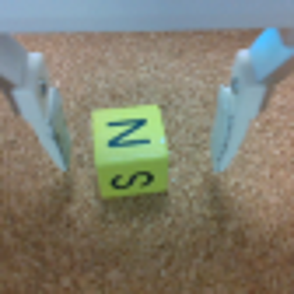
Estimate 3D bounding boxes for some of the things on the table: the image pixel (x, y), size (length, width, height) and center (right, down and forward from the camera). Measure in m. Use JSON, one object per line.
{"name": "yellow letter cube", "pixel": [131, 145], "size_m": [0.035, 0.034, 0.035], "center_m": [-0.009, 0.004, 0.192]}

